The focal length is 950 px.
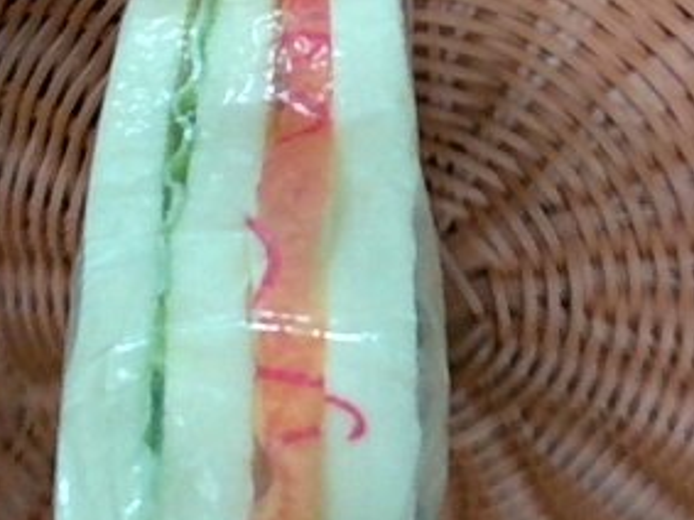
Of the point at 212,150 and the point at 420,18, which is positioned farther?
the point at 420,18

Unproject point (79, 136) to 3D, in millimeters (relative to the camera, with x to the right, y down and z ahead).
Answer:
(-63, -29, 221)

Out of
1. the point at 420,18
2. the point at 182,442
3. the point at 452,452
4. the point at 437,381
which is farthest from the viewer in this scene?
the point at 452,452

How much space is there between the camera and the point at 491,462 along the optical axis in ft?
0.77

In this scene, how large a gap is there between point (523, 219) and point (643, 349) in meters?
0.04

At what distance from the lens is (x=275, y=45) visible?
0.15m

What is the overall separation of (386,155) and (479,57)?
74mm

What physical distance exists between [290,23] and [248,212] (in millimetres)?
34

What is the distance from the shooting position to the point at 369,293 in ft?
0.43

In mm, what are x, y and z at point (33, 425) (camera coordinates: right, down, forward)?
(-83, 44, 251)

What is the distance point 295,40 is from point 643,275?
0.351 feet

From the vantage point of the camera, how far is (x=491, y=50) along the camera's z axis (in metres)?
0.20

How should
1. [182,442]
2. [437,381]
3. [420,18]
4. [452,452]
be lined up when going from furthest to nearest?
1. [452,452]
2. [420,18]
3. [437,381]
4. [182,442]

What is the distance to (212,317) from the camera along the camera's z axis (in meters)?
0.13

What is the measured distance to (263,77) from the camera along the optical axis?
14.5cm

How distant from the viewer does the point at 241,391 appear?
0.410ft

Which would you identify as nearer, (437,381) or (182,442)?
(182,442)

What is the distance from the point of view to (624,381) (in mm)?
222

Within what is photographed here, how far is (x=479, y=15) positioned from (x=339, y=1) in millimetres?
61

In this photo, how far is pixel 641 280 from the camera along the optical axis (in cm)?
21.4

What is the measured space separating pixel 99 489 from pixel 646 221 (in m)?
0.14

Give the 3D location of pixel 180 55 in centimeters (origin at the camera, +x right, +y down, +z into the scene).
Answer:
(-2.6, -3.2, 14.7)

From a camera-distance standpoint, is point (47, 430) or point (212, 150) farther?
point (47, 430)
